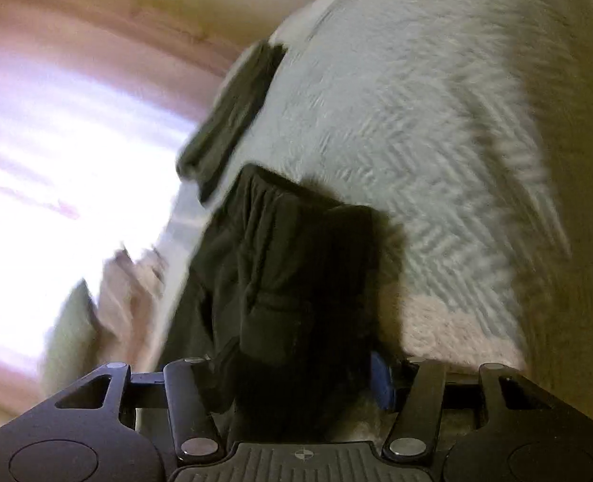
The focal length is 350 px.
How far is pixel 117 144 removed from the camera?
6.161ft

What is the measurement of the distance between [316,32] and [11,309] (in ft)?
7.231

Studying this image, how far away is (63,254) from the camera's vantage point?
1741 mm

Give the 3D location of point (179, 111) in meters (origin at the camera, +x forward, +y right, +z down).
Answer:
(2.033, -0.726, -0.814)

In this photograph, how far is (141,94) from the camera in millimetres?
1945

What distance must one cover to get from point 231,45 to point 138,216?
1.286 meters

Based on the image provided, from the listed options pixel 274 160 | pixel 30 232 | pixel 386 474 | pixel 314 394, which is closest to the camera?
pixel 386 474

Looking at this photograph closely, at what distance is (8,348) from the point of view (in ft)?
5.198

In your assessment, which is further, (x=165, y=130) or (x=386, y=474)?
(x=165, y=130)

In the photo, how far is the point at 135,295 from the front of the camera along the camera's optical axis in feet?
2.902

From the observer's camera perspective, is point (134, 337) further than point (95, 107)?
No

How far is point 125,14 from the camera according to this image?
6.106 ft

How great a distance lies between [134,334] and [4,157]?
172.3cm

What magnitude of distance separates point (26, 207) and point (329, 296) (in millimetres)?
2212

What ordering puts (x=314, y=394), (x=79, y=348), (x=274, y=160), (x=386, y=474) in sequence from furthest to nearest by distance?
(x=79, y=348) → (x=274, y=160) → (x=314, y=394) → (x=386, y=474)

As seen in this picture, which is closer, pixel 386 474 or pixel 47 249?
pixel 386 474

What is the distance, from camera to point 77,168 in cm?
174.3

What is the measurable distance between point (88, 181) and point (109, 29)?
43.21 inches

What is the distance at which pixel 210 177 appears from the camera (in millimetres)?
665

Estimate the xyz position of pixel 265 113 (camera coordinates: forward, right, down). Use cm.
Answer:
(54.5, -4.9, -20.5)

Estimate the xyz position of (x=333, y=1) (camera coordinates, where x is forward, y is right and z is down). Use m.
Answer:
(0.419, 0.052, -0.341)

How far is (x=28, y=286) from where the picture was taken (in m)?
1.644

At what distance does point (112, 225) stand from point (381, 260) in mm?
2019
